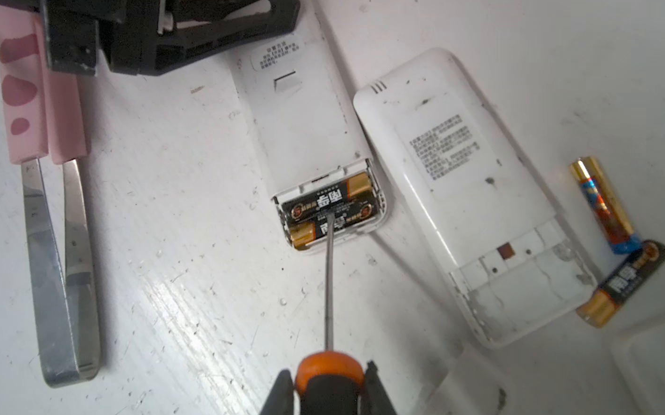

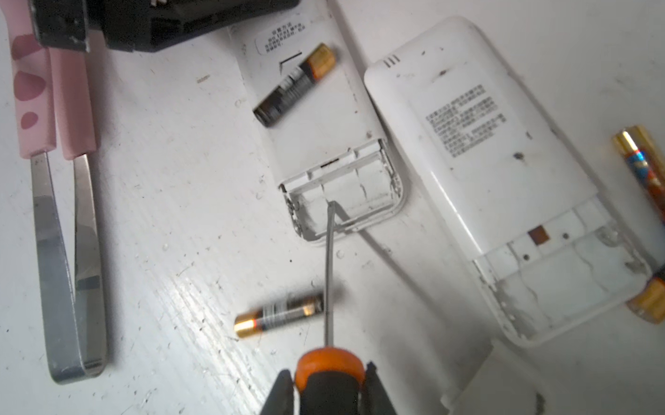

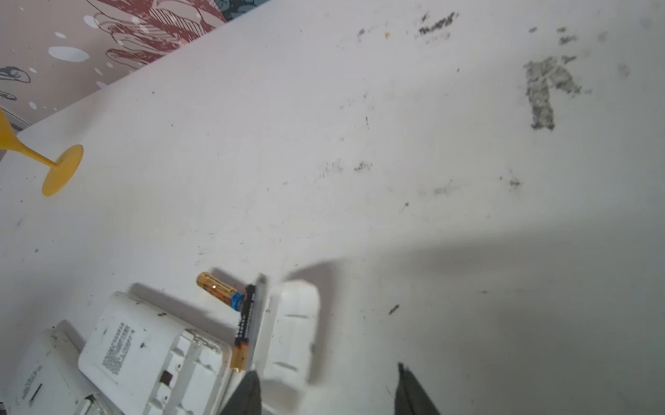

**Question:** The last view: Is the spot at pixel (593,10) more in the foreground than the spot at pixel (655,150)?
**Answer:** No

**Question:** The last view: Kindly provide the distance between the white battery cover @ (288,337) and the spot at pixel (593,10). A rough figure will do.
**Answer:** About 24 cm

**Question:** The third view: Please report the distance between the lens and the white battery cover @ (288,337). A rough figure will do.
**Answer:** About 17 cm

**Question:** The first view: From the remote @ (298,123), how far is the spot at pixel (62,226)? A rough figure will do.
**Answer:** About 15 cm

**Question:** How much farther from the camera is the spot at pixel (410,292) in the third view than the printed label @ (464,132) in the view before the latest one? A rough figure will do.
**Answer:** 3 cm

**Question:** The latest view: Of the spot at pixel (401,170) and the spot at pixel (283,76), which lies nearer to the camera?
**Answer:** The spot at pixel (401,170)

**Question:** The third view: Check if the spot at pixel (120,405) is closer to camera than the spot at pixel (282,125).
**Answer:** Yes

